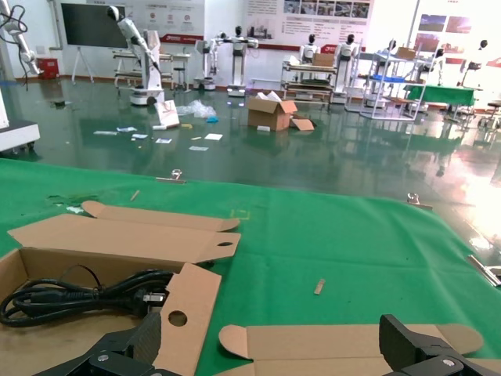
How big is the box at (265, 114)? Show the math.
Actual size ≈ 56.9 cm
Edges: (248, 113), (289, 116)
Size in pixels = √((289 - 248)² + (116 - 113)²) = 41 px
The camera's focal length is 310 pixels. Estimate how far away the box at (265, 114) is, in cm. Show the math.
Distance from the camera = focal length · actual size / size in pixels = 310 · 56.9 / 41 = 430.2 cm
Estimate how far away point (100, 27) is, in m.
5.344
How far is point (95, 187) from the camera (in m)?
0.686
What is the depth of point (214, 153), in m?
3.267
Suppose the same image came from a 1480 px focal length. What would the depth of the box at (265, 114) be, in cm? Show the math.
Distance from the camera = focal length · actual size / size in pixels = 1480 · 56.9 / 41 = 2054.0 cm
